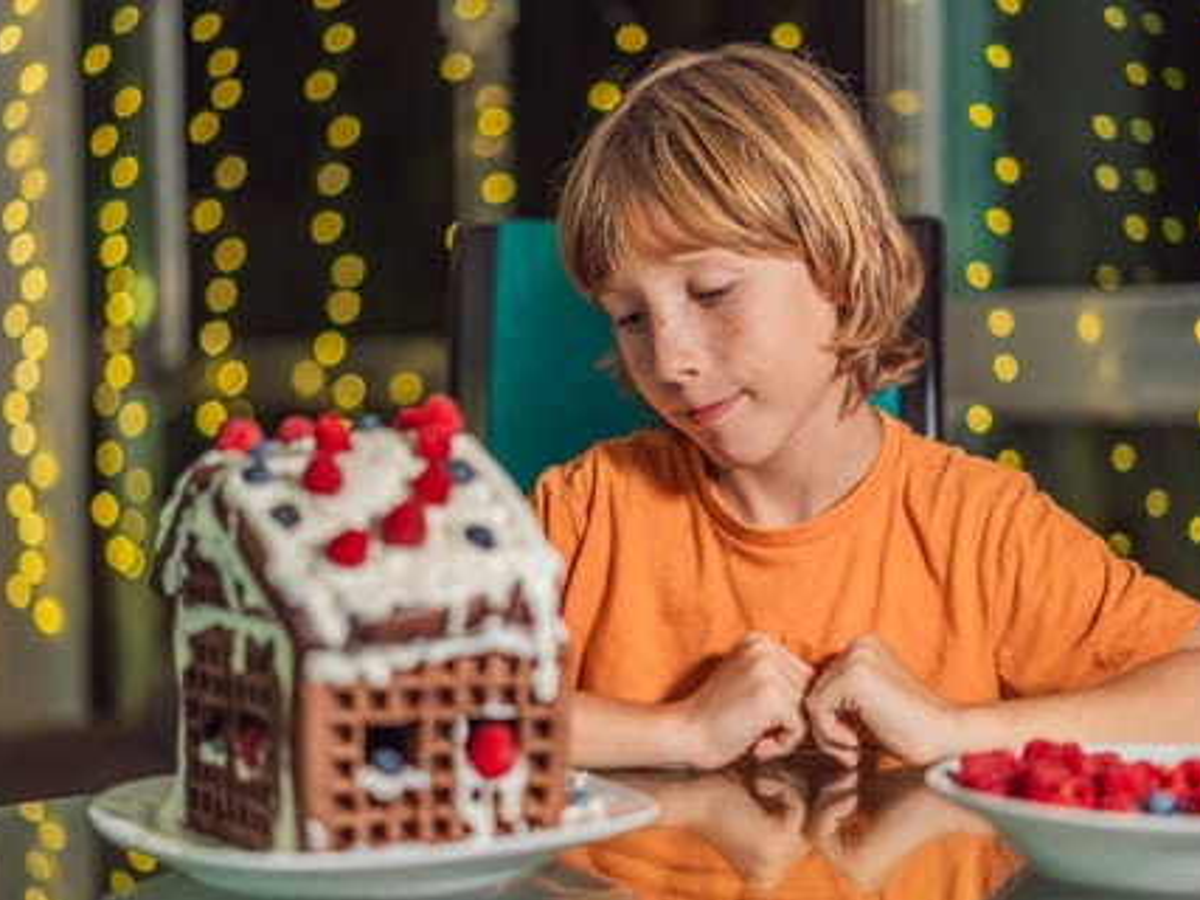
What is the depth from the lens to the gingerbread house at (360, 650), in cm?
118.3
